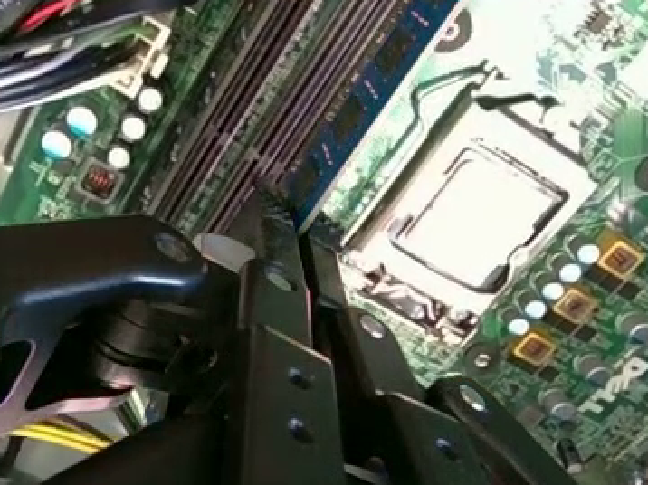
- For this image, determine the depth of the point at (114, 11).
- 5.1 inches
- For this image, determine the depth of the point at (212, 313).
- 4.4 inches
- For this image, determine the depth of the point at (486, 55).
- 7.5 inches
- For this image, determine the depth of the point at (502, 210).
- 8.2 inches
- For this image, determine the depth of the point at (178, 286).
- 4.2 inches
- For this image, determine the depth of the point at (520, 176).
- 8.0 inches
